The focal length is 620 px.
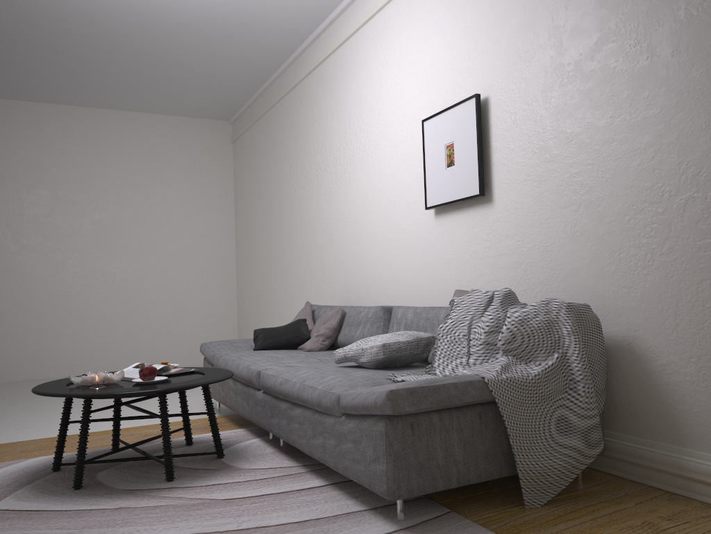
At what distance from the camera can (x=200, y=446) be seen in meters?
3.45

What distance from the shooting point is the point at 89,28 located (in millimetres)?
5312

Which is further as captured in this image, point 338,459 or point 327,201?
point 327,201

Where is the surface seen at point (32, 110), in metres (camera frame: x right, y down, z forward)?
(-4.05, -1.83, 7.17)

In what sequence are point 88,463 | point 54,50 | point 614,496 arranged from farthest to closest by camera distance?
1. point 54,50
2. point 88,463
3. point 614,496

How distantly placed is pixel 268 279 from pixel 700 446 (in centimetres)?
530

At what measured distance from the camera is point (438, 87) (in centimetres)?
388

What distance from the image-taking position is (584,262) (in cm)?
284

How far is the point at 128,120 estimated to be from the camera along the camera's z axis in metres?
7.66

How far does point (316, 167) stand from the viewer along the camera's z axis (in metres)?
5.68

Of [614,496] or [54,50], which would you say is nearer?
[614,496]

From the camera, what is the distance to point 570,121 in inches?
114

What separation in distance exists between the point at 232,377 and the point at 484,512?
220 centimetres

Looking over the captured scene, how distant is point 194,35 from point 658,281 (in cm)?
467

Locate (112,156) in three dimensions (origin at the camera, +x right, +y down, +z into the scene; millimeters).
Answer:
(-3284, -1369, 7556)

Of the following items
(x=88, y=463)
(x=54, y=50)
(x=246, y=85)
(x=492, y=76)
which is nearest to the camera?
(x=88, y=463)

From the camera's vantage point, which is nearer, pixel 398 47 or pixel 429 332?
pixel 429 332

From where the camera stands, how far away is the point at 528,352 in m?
2.52

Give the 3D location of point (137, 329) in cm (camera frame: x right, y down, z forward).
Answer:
(-299, 76, 759)

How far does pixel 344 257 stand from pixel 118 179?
3911 mm

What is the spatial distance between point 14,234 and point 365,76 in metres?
4.77

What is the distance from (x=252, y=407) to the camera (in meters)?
3.56

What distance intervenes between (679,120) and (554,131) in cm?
68
